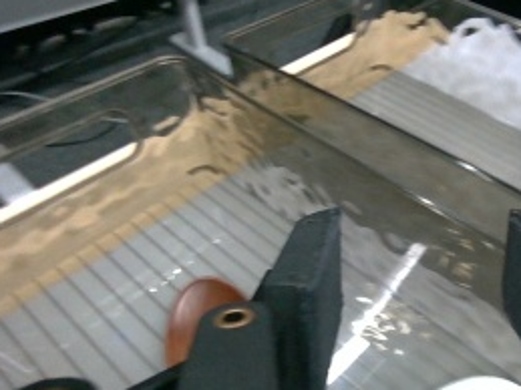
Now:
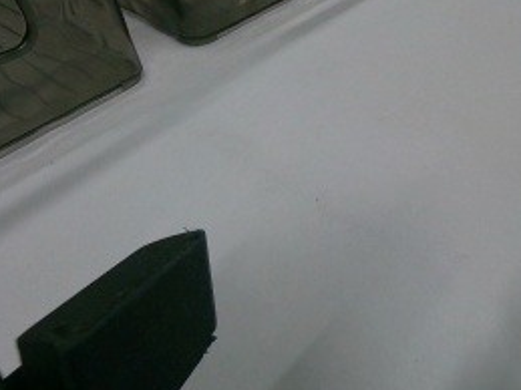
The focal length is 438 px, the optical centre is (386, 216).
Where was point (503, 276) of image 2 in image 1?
out of view
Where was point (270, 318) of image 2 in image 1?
out of view
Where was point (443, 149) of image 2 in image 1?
out of view
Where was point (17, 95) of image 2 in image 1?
out of view
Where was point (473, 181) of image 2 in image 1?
out of view
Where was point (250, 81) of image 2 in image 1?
out of view
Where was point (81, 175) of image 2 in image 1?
out of view
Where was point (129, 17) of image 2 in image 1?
out of view
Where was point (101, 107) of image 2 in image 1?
out of view
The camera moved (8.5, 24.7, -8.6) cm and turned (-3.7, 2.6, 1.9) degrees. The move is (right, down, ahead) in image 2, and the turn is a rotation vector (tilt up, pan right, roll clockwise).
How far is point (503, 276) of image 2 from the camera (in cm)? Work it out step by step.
In image 1: out of view, so can't triangulate
Estimated depth ~ 14.7 cm
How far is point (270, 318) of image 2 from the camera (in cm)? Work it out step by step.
In image 1: out of view, so can't triangulate
Estimated depth ~ 13.1 cm
